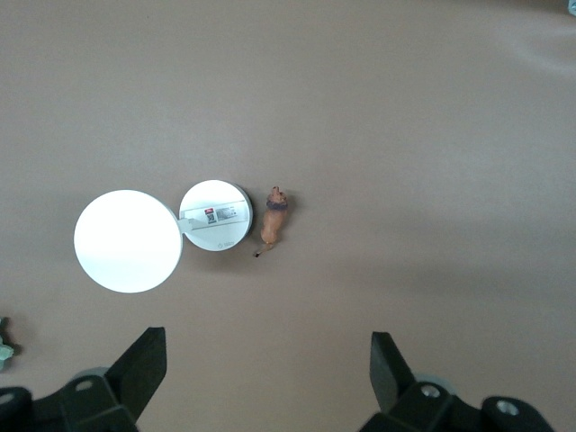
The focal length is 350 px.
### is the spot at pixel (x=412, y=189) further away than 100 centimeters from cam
No

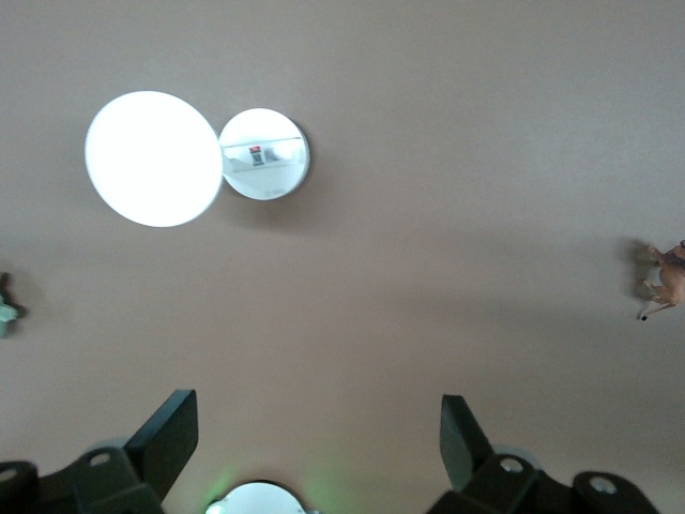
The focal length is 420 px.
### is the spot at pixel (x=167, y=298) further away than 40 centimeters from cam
Yes

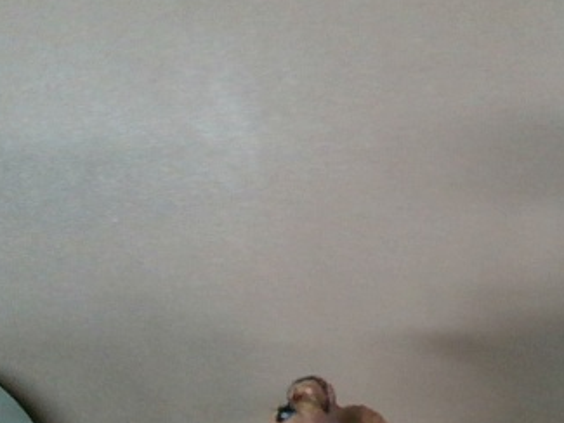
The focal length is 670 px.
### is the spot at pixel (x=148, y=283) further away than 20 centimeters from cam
Yes

